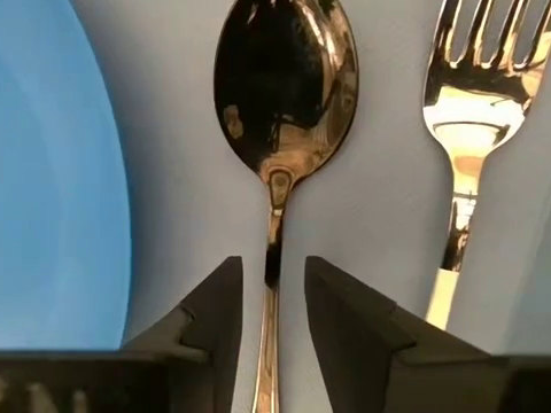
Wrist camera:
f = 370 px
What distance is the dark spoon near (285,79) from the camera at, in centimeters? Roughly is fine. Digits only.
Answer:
10
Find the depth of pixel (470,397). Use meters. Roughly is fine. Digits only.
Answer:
0.04
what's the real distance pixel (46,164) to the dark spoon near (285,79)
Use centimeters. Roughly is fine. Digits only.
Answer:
9
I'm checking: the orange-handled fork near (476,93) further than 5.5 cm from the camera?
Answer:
yes
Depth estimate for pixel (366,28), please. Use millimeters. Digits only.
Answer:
105
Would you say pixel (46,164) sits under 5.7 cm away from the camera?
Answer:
no
